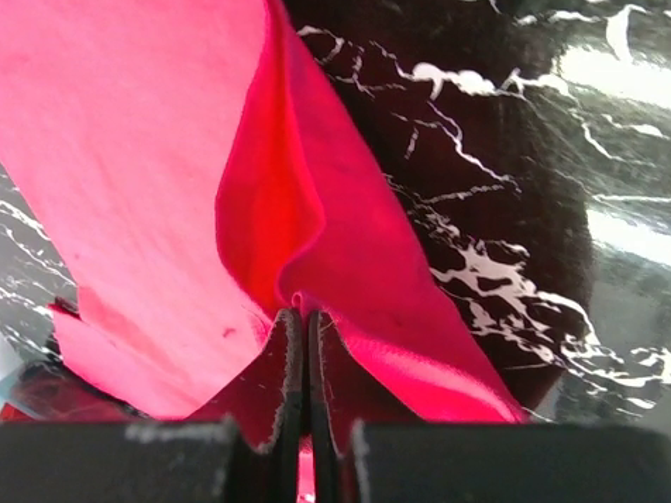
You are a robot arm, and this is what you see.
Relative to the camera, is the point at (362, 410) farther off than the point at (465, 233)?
No.
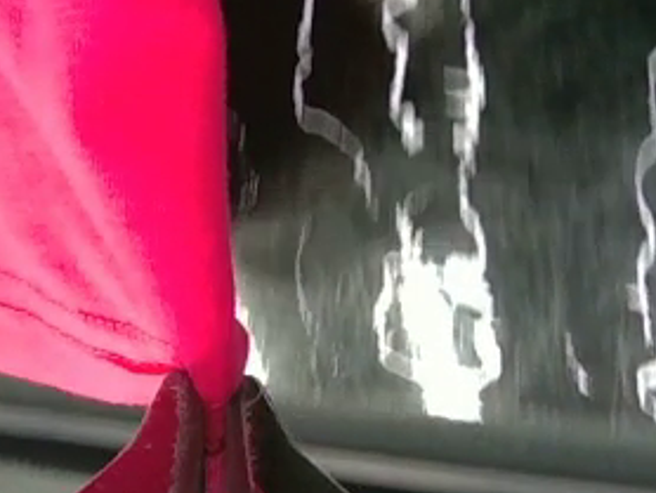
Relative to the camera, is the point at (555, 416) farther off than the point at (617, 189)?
Yes.
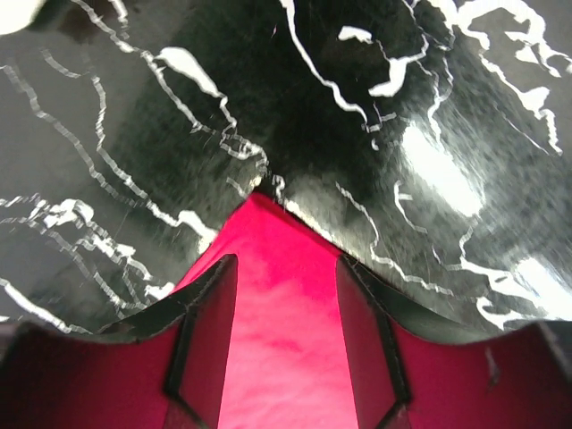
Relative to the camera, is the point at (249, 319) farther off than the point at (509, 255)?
Yes.
